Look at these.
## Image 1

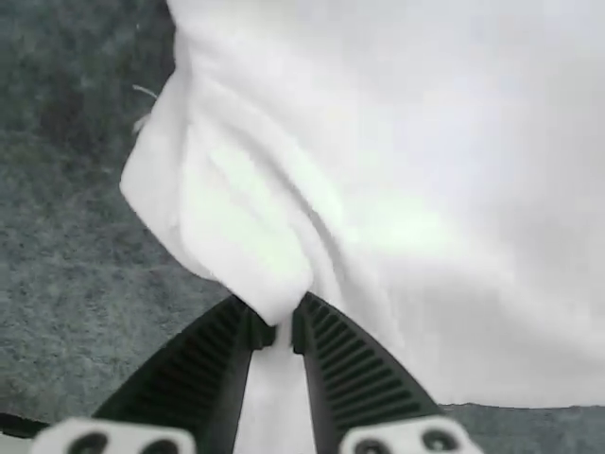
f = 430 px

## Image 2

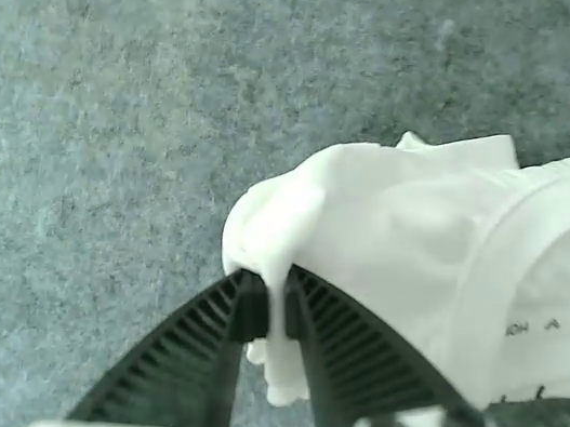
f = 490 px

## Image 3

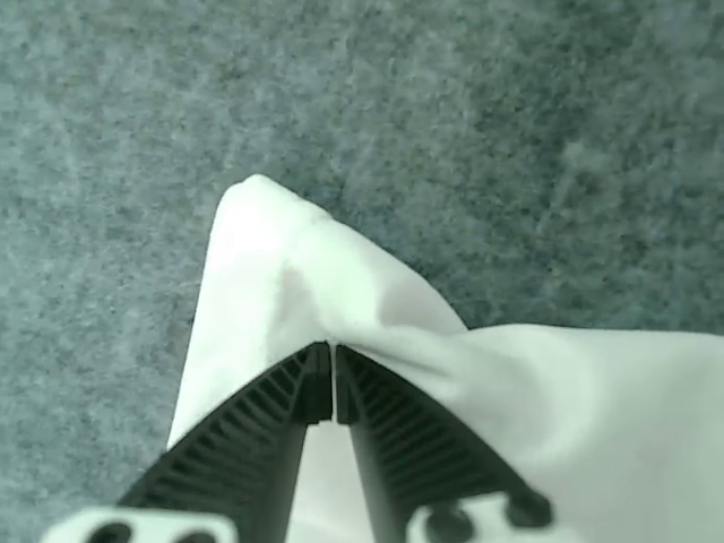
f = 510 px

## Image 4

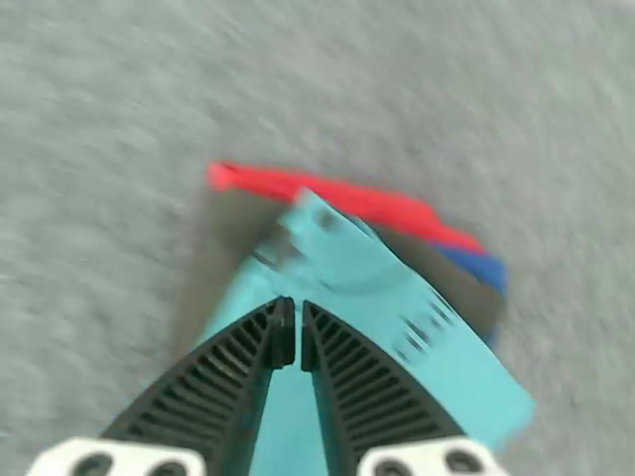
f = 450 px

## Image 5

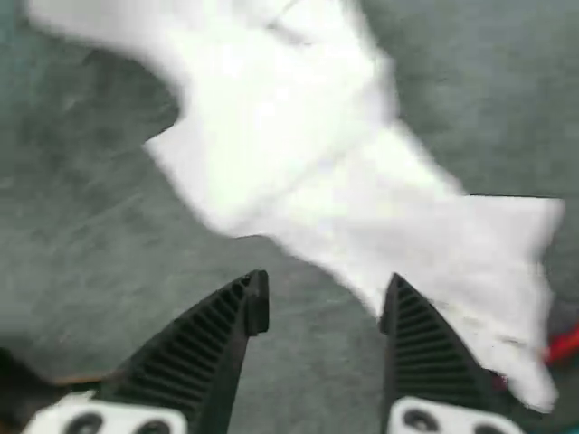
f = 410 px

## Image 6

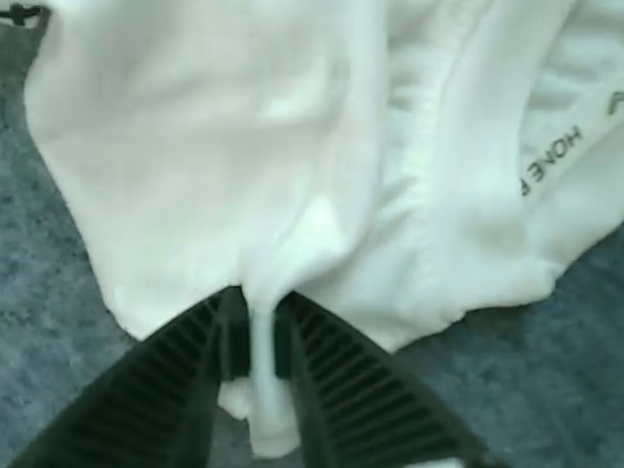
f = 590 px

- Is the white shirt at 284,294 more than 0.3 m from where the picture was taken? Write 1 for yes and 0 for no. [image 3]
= 0
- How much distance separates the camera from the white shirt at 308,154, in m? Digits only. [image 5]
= 0.224
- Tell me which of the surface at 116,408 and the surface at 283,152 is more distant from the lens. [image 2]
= surface at 283,152
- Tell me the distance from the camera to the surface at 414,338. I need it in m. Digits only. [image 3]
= 0.120
